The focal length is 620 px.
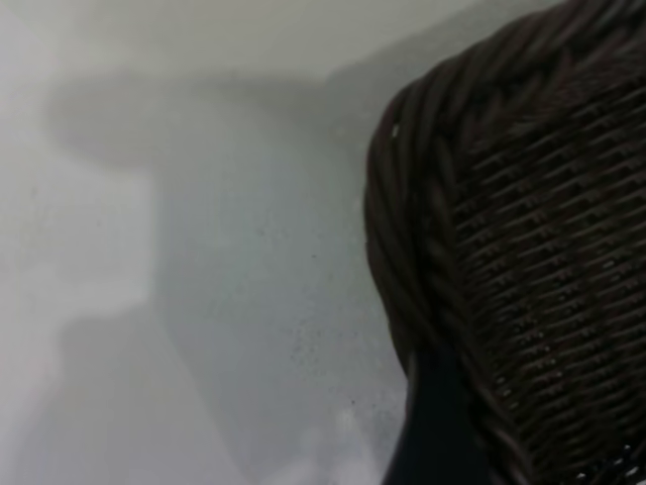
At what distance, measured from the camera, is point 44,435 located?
20.3 centimetres

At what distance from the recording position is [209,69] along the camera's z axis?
0.673 ft

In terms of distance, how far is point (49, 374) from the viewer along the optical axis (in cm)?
20.2

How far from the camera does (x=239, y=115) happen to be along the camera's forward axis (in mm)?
209

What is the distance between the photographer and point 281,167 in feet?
0.701

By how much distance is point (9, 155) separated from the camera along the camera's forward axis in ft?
0.635

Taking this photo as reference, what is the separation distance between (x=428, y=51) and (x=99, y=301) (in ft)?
0.468

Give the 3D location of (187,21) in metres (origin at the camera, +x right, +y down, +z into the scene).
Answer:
(-0.046, -0.074, 0.202)

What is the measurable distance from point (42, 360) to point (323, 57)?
0.449 feet

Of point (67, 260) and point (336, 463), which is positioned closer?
point (67, 260)

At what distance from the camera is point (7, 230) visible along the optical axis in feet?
0.641

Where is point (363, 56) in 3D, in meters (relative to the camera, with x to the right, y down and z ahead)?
(0.012, -0.068, 0.217)

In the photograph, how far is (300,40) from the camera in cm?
21.1

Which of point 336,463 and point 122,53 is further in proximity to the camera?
point 336,463

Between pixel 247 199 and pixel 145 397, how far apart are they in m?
0.075

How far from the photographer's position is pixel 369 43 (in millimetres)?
217

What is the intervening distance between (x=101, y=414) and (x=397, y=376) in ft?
0.340

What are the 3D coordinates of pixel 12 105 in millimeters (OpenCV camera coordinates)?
(-98, -45, 193)

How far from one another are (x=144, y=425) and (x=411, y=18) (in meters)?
0.168

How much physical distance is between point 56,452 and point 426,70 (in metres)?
0.182
